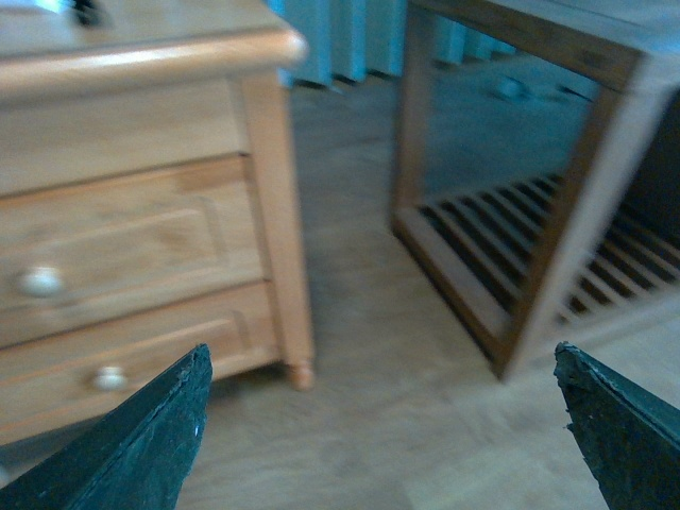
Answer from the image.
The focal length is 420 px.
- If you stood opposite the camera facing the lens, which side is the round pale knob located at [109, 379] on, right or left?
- right
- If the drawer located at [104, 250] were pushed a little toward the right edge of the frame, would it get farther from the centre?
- no
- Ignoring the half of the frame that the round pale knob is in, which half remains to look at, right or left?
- right
